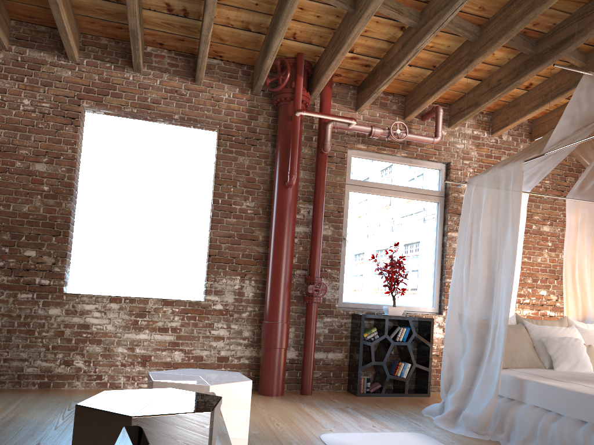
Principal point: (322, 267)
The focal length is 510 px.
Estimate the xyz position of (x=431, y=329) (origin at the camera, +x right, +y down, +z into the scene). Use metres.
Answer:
(1.19, 0.68, 5.54)

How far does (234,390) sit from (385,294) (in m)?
3.31

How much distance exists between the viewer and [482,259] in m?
4.18

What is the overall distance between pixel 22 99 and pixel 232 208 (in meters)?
2.16

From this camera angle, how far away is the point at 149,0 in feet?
14.3

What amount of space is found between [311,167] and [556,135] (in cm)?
253

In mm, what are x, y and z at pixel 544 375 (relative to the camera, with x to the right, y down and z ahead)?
(1691, 828, 3879)

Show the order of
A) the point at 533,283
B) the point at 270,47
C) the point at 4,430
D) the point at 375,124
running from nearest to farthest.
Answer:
the point at 4,430, the point at 270,47, the point at 375,124, the point at 533,283

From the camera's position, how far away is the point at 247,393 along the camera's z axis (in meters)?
2.84

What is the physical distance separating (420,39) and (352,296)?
269 centimetres

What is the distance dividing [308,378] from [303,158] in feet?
7.63

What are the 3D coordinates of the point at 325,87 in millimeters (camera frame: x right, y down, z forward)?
(26, -1885, 5367)

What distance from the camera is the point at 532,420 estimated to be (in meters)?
3.49

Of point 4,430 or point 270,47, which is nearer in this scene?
point 4,430

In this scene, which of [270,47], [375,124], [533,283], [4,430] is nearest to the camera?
[4,430]

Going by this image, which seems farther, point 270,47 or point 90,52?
point 90,52

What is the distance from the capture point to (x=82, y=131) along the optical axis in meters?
5.03

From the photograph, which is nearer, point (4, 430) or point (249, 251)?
point (4, 430)

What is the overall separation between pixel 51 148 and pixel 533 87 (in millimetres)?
4958

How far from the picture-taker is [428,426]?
13.5 ft

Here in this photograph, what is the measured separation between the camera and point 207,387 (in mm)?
2619

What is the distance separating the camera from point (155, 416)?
1924 mm

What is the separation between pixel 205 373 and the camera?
3.01 metres
